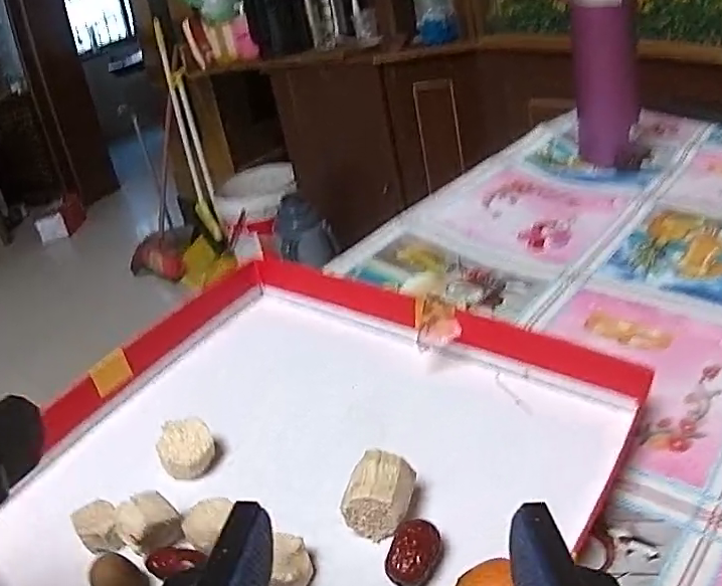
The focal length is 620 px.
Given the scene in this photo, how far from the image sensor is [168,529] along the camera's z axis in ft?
0.770

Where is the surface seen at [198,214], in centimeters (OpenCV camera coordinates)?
(-62.2, -30.7, 231.6)

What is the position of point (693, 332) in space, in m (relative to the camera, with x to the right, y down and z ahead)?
(0.191, 0.019, 0.320)

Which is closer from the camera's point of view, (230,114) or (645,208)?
(645,208)

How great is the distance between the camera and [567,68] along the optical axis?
4.327ft

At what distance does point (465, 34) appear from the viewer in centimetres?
146.0

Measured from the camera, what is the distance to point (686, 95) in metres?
1.156

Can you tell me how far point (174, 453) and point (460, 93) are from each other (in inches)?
55.89

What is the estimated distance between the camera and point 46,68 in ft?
10.160

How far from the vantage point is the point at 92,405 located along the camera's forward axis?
1.057ft

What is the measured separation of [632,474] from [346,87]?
4.859 feet

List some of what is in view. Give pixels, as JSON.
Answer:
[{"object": "shallow red-rimmed white tray", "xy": [599, 481]}]

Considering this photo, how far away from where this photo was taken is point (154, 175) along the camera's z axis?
11.841 ft

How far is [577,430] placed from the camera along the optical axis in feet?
0.893

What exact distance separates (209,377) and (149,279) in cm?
212.6

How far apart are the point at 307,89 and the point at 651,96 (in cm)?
91.5

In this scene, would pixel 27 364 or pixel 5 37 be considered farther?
pixel 5 37

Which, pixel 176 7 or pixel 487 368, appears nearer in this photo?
pixel 487 368
